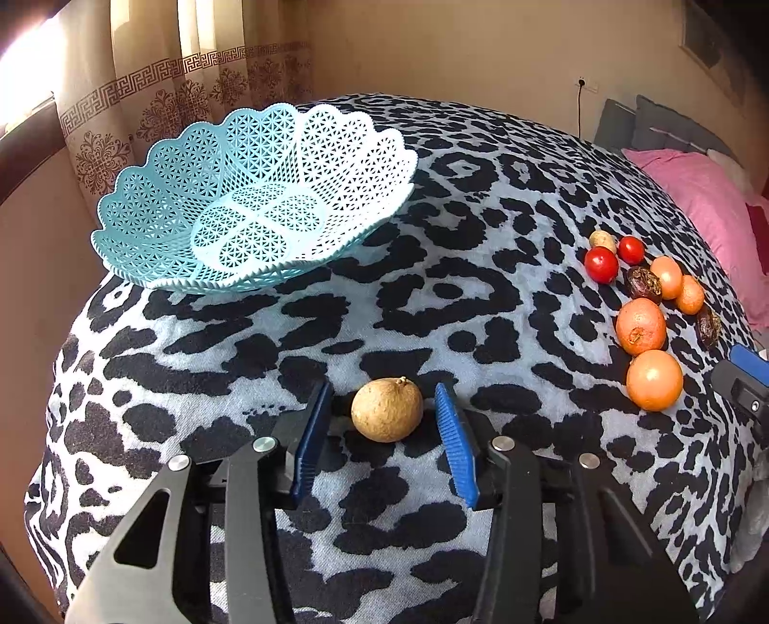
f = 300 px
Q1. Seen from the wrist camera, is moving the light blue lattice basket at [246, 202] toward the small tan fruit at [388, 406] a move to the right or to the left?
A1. right

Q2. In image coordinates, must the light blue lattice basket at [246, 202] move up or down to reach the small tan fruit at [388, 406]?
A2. down

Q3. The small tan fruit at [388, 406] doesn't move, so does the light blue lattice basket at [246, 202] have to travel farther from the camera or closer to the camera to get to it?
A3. closer

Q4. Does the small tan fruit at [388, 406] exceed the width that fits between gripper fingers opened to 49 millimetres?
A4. no

